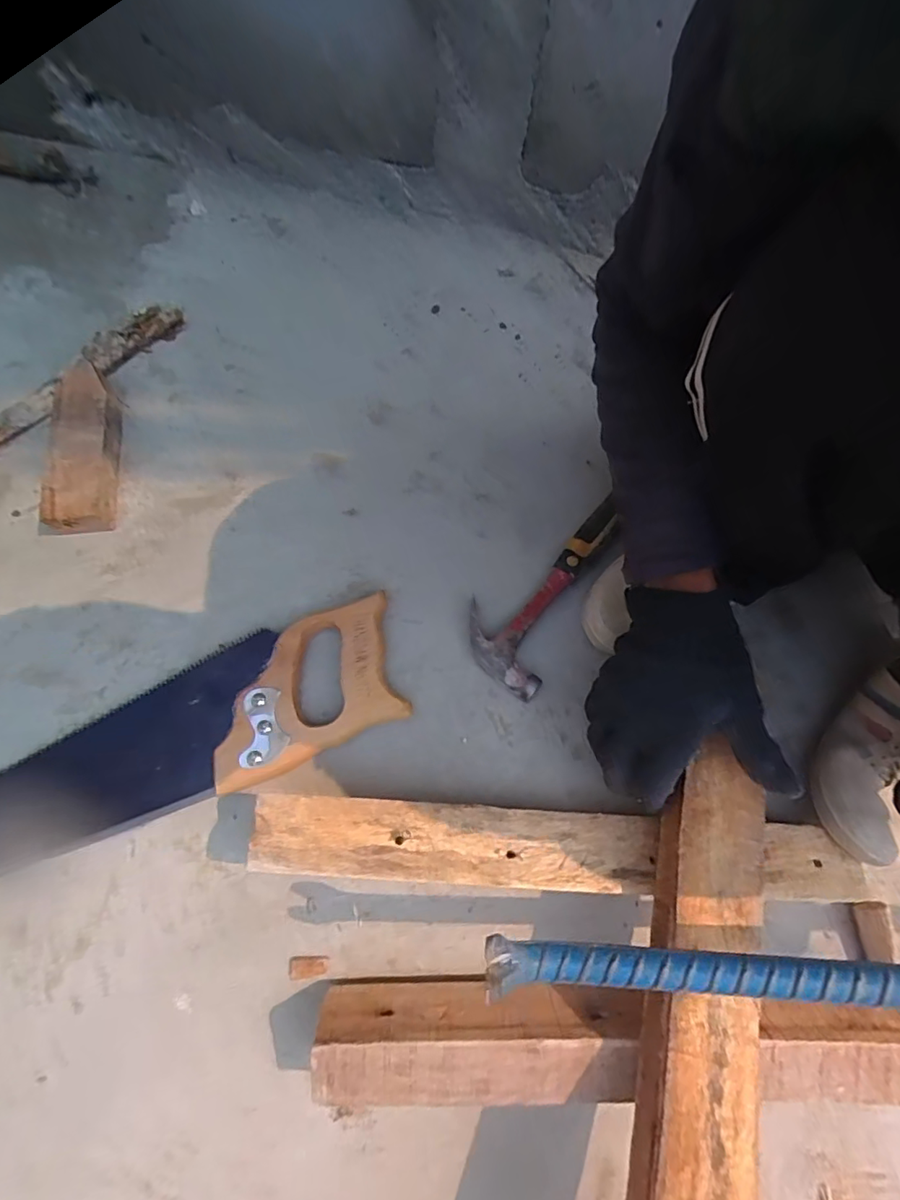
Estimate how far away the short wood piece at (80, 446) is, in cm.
54.0
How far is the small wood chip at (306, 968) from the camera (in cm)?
40.2
